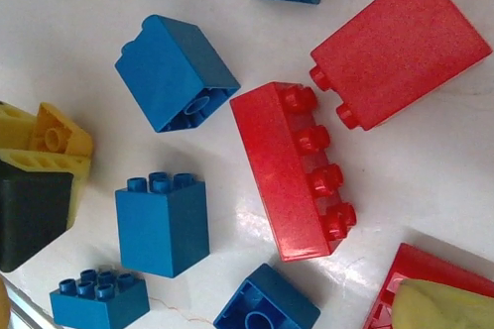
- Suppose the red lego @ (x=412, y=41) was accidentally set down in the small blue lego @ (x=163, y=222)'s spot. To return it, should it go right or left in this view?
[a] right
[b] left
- [a] right
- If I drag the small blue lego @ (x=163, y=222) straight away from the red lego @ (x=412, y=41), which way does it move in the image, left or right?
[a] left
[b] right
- [a] left
